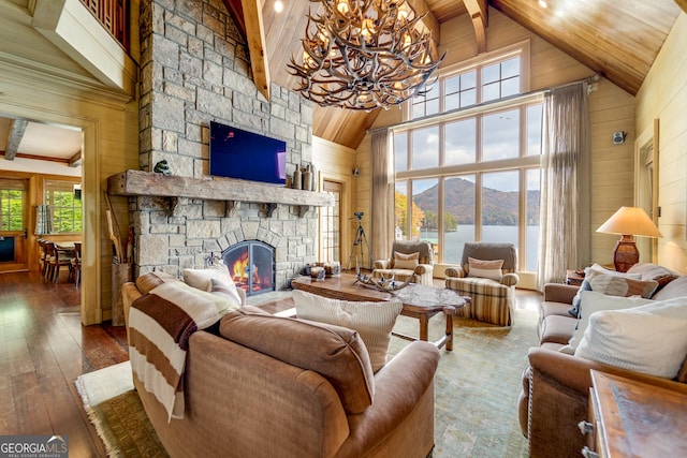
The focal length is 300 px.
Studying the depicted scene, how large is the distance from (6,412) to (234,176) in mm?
3151

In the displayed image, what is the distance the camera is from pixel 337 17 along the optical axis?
2.41 metres

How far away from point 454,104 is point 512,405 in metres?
5.61

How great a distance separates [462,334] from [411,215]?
12.7ft

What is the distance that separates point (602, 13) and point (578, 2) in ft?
1.02

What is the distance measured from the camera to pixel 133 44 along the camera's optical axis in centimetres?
366

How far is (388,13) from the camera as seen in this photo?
230 cm

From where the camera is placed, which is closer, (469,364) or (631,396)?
(631,396)

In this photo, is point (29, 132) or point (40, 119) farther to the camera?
point (29, 132)

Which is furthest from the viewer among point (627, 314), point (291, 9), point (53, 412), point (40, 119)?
point (291, 9)

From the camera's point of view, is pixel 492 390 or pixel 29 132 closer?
pixel 492 390

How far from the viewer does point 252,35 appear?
412 cm

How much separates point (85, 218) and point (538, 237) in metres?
6.54

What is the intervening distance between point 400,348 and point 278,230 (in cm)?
294

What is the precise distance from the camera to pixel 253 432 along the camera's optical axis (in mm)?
987

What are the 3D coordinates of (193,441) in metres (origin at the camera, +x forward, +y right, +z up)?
(1.26, -0.63, -0.89)

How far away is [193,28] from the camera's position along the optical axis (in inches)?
152

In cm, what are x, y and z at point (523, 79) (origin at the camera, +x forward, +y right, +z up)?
(520, 313, 260)

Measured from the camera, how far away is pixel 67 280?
579 centimetres

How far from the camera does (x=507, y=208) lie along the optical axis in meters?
5.55

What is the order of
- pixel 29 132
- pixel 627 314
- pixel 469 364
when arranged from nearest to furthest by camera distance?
1. pixel 627 314
2. pixel 469 364
3. pixel 29 132

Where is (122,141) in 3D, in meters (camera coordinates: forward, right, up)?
(3.65, -2.70, 1.08)

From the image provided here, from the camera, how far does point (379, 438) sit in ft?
3.36
